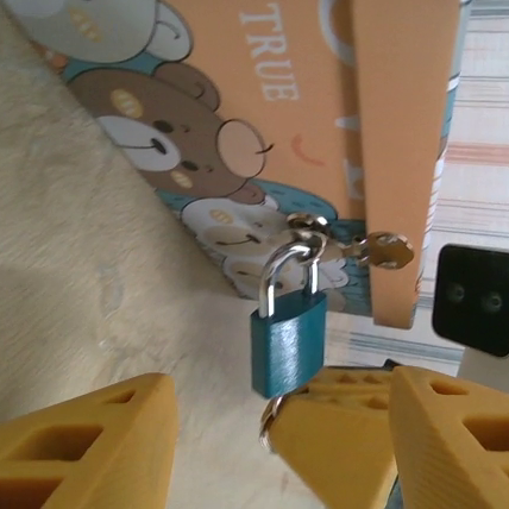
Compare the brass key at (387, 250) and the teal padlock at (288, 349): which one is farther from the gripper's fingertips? brass key
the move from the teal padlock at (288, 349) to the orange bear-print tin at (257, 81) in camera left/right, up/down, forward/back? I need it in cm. left: 0.7, up: 5.9 and back: 3.6
